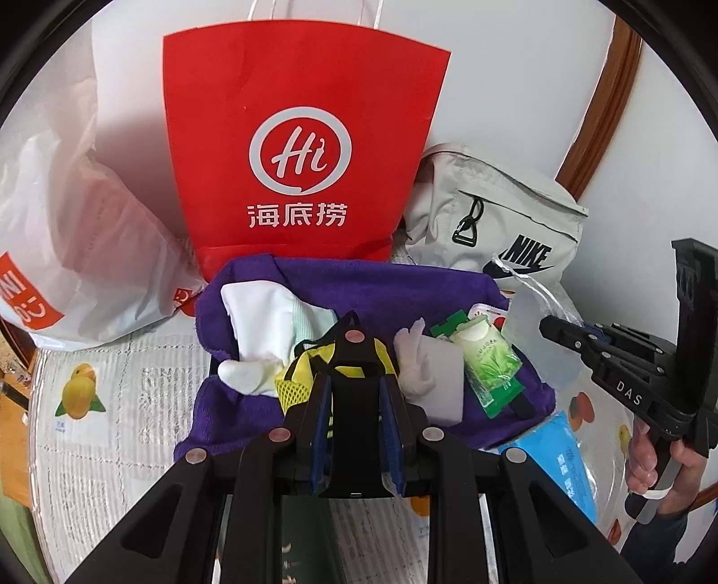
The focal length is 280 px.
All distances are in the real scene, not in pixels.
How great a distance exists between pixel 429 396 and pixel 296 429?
0.559 feet

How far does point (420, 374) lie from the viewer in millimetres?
223

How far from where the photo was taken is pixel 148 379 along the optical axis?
0.210 m

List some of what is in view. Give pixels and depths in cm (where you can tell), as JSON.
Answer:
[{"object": "purple towel", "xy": [359, 282], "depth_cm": 31.5}, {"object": "green wipes pack", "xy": [489, 359], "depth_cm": 26.1}, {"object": "white cloth", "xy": [265, 315], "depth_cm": 22.7}, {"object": "red paper bag", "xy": [305, 147], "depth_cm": 19.3}, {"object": "white plastic Miniso bag", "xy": [76, 242]}, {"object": "yellow mesh pouch", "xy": [296, 381]}]

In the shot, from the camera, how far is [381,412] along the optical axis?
0.105 m

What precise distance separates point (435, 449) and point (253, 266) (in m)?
0.253

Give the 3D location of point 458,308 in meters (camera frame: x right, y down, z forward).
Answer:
(0.132, -0.005, 0.332)

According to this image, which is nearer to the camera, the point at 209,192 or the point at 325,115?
the point at 325,115

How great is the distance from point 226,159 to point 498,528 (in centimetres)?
26.9

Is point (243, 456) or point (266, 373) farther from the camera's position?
point (266, 373)

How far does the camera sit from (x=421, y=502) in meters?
0.199

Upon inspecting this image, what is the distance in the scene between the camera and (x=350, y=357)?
0.436 feet

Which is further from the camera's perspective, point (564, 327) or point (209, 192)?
point (209, 192)

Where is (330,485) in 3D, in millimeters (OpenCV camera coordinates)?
(-10, 75, 102)

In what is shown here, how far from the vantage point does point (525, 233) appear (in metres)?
0.311

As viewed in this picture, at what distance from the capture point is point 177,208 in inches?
10.67

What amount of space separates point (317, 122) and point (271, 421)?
0.806ft

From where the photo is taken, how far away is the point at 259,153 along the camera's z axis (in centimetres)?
18.7
